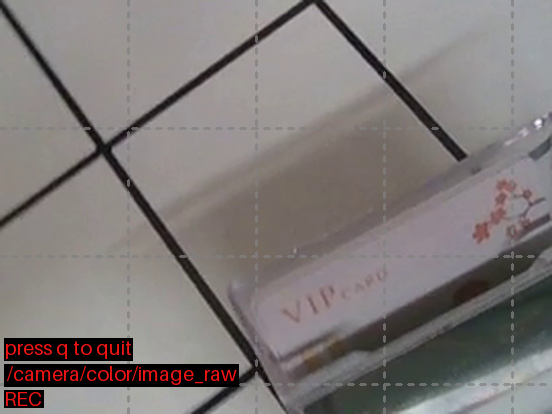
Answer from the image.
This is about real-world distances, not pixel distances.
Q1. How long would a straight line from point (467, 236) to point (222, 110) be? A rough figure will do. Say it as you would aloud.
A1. One hundred thirteen millimetres.

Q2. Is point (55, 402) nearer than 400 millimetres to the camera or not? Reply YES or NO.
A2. YES.

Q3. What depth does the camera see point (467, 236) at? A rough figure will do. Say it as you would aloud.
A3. Two hundred twenty-six millimetres.

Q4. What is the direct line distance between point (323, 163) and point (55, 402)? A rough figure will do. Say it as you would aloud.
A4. One hundred twenty-six millimetres.

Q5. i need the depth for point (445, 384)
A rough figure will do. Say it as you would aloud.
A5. Two hundred thirty-four millimetres.

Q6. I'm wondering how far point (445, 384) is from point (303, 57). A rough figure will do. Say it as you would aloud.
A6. One hundred thirty-three millimetres.

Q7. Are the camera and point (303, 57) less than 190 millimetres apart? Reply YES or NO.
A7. NO.

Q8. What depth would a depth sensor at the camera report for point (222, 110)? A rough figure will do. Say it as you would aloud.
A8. Three hundred millimetres.

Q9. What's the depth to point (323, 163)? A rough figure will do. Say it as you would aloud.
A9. Two hundred ninety-one millimetres.

